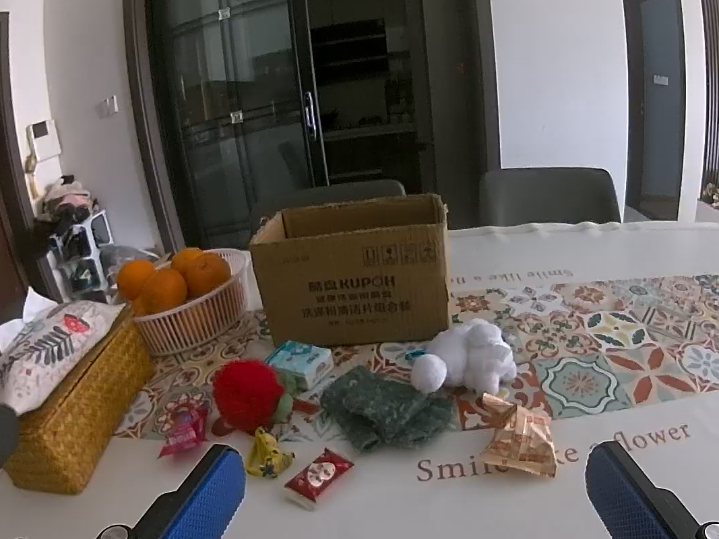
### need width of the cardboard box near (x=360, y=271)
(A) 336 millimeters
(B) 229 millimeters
(B)

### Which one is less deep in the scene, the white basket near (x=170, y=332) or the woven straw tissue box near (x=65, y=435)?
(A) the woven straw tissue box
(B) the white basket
(A)

